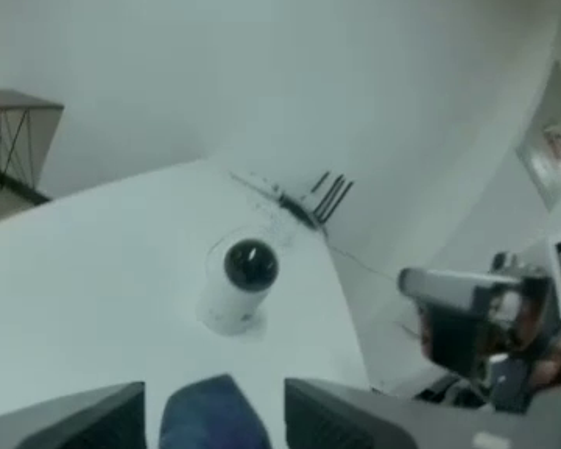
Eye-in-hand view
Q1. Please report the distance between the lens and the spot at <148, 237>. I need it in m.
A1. 0.352 meters

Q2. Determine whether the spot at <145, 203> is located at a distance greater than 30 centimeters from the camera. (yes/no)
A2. yes

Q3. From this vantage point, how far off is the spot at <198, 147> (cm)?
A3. 106.1 centimeters

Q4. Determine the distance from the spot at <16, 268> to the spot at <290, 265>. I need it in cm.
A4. 52.3 centimeters

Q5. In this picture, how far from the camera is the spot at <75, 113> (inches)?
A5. 36.5 inches

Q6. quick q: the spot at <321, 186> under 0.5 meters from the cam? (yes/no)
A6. no

